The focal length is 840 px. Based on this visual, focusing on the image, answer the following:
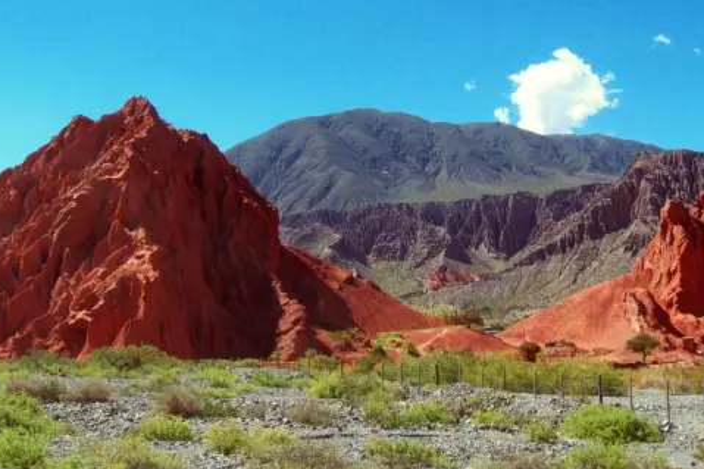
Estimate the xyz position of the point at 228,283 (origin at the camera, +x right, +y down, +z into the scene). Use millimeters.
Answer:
(-7255, 2871, 51376)

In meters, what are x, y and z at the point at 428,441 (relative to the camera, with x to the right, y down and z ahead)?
(1.73, 4.61, 18.73)

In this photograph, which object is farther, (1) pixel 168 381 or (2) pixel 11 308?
(2) pixel 11 308

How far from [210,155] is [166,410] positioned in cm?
3571

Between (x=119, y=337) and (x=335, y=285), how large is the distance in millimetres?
18235

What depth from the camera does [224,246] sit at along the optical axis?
5296 cm

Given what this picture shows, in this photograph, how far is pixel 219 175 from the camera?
184ft

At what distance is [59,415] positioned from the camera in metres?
22.3

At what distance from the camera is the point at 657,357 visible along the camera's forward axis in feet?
145

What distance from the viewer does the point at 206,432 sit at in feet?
60.4

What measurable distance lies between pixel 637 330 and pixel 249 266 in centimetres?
2416

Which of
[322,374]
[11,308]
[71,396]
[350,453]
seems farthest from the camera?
[11,308]

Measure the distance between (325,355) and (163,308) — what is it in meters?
8.90

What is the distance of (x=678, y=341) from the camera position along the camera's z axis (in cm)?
4729

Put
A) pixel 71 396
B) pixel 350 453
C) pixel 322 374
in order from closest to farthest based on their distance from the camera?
pixel 350 453
pixel 71 396
pixel 322 374

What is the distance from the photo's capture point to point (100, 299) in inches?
1778

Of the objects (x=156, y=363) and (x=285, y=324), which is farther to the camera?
(x=285, y=324)

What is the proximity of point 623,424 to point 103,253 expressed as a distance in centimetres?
3516

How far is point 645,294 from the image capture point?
174ft

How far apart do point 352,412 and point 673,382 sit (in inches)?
718

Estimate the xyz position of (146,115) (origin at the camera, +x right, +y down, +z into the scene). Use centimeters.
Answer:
(-1298, -763, 5504)

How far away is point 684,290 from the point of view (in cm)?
5159

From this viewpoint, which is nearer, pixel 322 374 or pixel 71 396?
pixel 71 396
